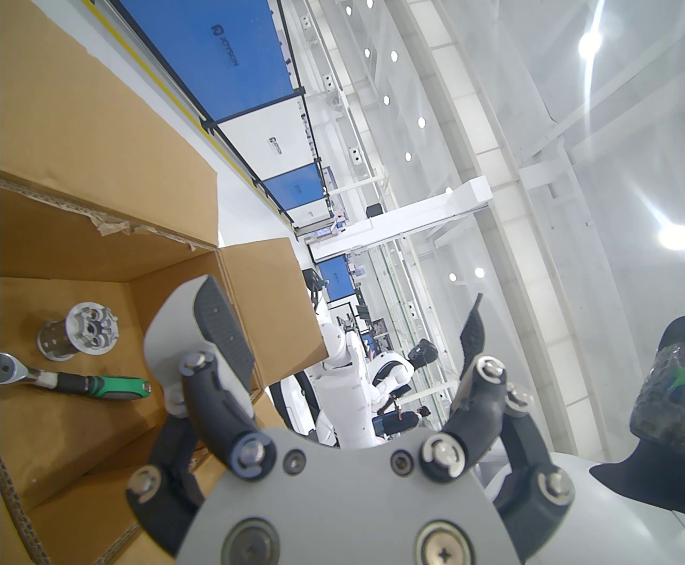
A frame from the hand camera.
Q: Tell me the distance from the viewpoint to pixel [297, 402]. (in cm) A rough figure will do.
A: Around 188 cm.
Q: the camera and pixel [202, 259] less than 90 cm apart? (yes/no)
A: Yes.
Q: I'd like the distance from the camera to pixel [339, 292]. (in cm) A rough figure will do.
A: Around 680 cm.
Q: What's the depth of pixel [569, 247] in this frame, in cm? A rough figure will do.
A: Around 450 cm.
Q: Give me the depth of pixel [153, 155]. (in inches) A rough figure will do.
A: Around 10 in.
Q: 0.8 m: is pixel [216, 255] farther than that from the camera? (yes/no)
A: No.
